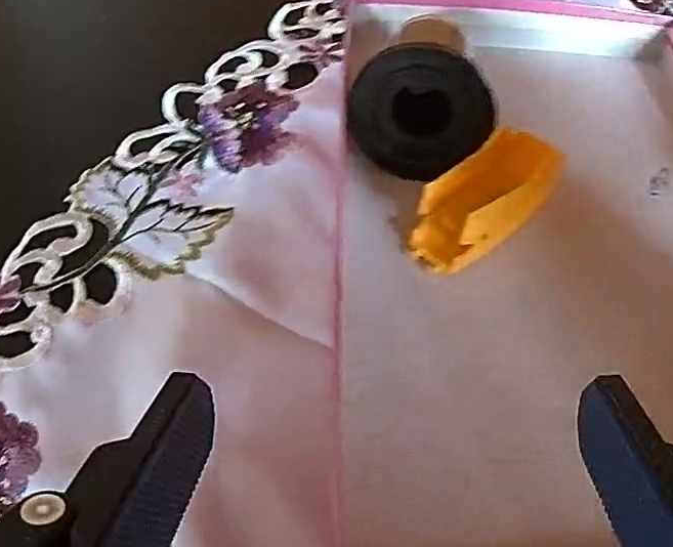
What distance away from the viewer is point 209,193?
0.848 ft

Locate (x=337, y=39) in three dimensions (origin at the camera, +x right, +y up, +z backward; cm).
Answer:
(-0.1, 12.7, -32.7)

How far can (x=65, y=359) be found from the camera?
8.12 inches

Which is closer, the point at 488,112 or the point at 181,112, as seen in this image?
the point at 488,112

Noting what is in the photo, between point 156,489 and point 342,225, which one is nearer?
point 156,489

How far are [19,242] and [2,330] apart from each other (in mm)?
45

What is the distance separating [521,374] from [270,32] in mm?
238

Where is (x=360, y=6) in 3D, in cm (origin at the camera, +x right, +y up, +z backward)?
(1.1, 13.9, -30.9)

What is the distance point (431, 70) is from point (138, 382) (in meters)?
0.156

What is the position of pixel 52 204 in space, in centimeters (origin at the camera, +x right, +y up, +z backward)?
(-12.4, 2.8, -25.5)

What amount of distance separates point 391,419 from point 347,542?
0.138ft

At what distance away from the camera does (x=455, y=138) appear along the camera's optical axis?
24.0 cm

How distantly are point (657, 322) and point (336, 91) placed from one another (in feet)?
0.598

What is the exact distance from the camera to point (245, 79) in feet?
1.007

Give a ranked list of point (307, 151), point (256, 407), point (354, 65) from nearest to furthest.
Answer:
1. point (256, 407)
2. point (307, 151)
3. point (354, 65)

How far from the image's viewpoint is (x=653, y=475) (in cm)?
8.0

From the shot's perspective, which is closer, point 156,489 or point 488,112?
point 156,489

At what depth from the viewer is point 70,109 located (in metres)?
0.297

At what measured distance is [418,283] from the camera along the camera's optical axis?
225 mm

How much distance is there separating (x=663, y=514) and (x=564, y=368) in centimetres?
13.3

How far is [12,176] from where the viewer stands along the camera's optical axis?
0.266 m

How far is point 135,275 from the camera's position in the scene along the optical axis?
23.0 cm

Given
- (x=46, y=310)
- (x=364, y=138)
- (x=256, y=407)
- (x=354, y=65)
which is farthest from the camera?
(x=354, y=65)
